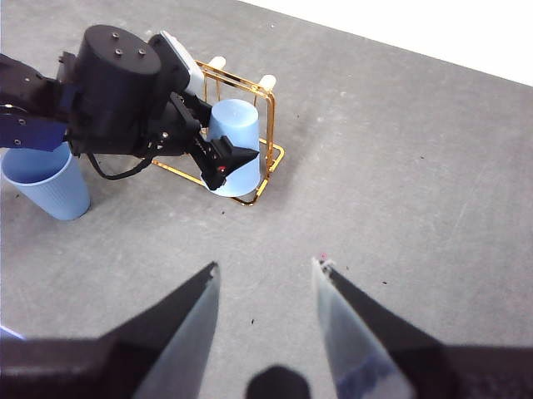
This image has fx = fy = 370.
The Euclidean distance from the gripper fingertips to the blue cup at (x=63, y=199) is 43.9 centimeters.
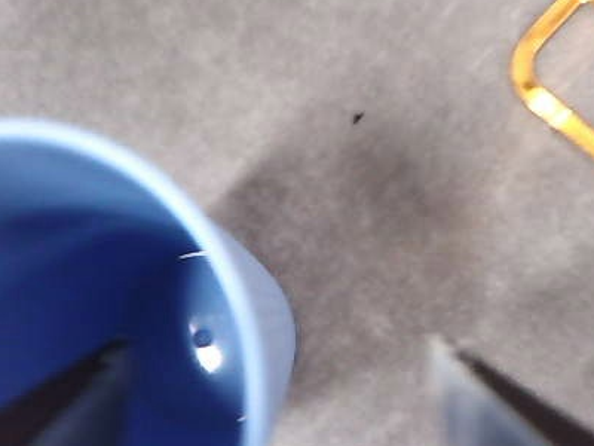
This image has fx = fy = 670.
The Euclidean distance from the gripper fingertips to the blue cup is 6.6 centimeters.
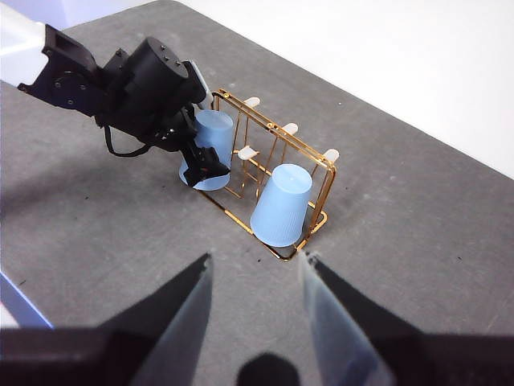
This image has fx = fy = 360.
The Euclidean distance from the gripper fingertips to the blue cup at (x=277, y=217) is 36.4 centimeters.
